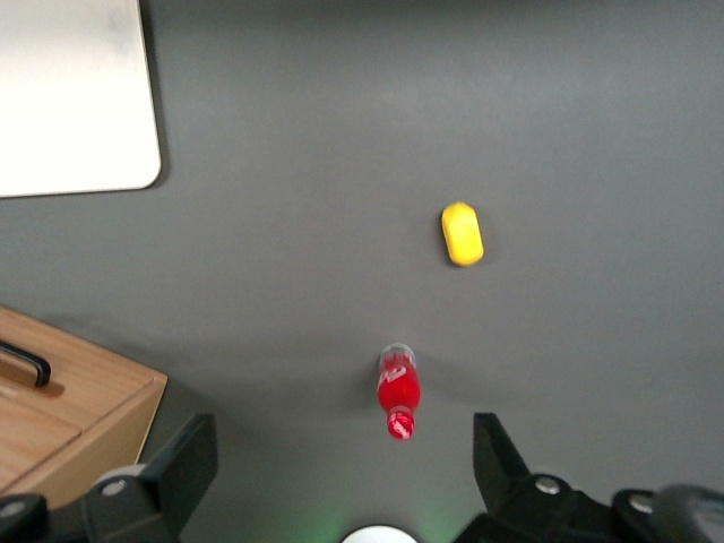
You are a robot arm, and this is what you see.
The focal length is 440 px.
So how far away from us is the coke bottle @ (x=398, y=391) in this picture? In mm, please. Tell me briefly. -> Along the camera's viewing axis, the coke bottle @ (x=398, y=391) is 497 mm out.
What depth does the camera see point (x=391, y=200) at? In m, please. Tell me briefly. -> In camera coordinates, point (x=391, y=200) has a depth of 0.592 m.
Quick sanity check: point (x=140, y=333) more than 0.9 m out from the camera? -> Nope
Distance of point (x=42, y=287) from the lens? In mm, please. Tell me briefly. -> From where the picture was taken, point (x=42, y=287) is about 630 mm away.
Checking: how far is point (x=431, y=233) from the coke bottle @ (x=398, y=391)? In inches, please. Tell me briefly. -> The straight-line distance between point (x=431, y=233) and the coke bottle @ (x=398, y=391) is 8.7 in.
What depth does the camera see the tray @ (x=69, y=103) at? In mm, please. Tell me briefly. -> The depth of the tray @ (x=69, y=103) is 580 mm.
